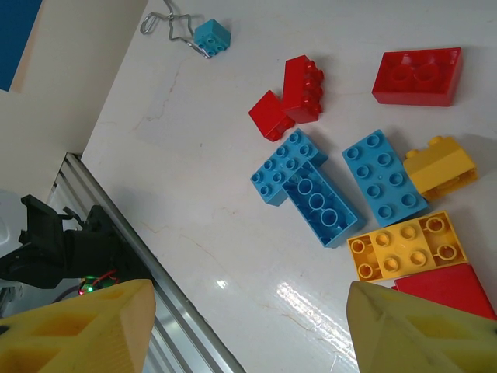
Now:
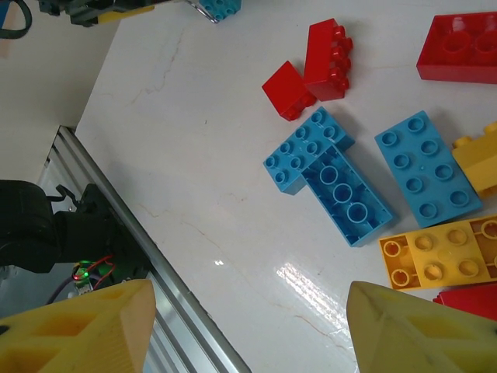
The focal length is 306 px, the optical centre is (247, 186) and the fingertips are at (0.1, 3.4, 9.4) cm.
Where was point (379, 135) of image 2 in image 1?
[345, 151]
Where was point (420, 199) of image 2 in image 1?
[378, 202]
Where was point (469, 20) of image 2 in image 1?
[413, 56]
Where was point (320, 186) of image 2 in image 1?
[298, 197]
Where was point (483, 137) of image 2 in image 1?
[427, 149]
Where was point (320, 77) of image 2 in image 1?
[295, 103]
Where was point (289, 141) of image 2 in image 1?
[271, 158]
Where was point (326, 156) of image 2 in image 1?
[303, 170]
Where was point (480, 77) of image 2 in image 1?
[422, 101]
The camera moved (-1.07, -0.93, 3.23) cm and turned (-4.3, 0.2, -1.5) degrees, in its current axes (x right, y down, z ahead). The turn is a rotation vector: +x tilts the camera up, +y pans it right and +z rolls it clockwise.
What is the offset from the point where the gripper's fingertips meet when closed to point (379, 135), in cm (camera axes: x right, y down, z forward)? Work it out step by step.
Match in image 1: (345, 151)
Lens distortion: small
With the camera's turn undone = (345, 151) rotated by (4.3, -0.2, 1.5) degrees = (346, 130)
Disparity in x = 346 - 379 = -33 px
Pixels from centre = 346 - 247 = 99 px
Depth = (focal length * move right - pixels from centre * move ahead) / disparity = (306 * (-1.07) - 99 * 3.23) / (-33) = (-327.42 - 319.77) / (-33) = -647.19 / (-33) = 19.6 cm
Right of the camera = (x - centre x) * depth / focal length = (379 - 247) * 19.6 / 306 = 8.5 cm
Down from the camera = (y - centre y) * depth / focal length = (135 - 186) * 19.6 / 306 = -3.3 cm
Offset = (right, down, depth) - fingertips = (8.5, -3.3, 19.6) - (0.1, 3.4, 9.4) = (8.4, -6.7, 10.2) cm
Between the fingers? no
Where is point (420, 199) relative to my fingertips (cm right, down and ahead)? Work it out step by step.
Match in image 1: (378, 202)
Lens distortion: small
With the camera's turn undone = (378, 202) rotated by (4.3, -0.2, 1.5) degrees = (376, 182)
Disparity in x = 376 - 420 = -44 px
Pixels from centre = 376 - 247 = 129 px
Depth = (focal length * move right - pixels from centre * move ahead) / disparity = (306 * (-1.07) - 129 * 3.23) / (-44) = (-327.42 - 416.67) / (-44) = -744.09 / (-44) = 16.9 cm
Right of the camera = (x - centre x) * depth / focal length = (420 - 247) * 16.9 / 306 = 9.6 cm
Down from the camera = (y - centre y) * depth / focal length = (199 - 186) * 16.9 / 306 = 0.7 cm
Offset = (right, down, depth) - fingertips = (9.6, 0.7, 16.9) - (0.1, 3.4, 9.4) = (9.5, -2.7, 7.5) cm
Between the fingers? no
